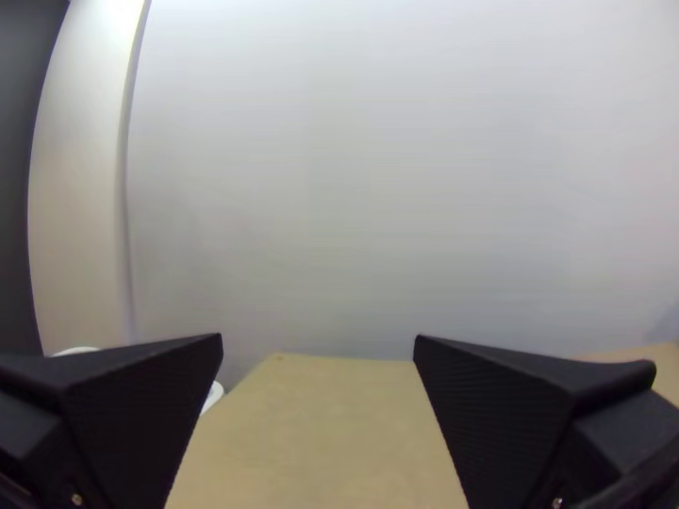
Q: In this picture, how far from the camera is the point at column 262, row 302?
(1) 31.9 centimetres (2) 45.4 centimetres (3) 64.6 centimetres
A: 3
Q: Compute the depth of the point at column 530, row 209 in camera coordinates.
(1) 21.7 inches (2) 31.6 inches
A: 1
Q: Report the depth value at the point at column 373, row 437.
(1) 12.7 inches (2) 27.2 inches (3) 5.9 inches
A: 1
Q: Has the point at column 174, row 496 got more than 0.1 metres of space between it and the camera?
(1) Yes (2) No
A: 1
